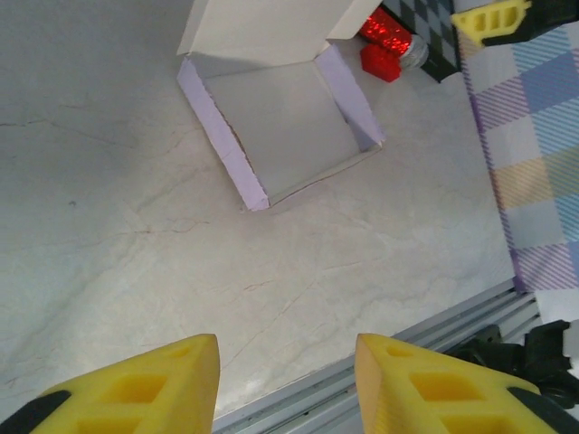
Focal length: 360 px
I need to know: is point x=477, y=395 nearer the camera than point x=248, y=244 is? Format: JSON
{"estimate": true}
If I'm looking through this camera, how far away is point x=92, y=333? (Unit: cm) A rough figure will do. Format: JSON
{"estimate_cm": 23}
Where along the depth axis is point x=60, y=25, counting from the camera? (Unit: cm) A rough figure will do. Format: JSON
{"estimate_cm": 26}
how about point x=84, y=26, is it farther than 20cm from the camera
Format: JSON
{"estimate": true}
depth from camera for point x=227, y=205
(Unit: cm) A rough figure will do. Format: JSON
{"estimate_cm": 32}
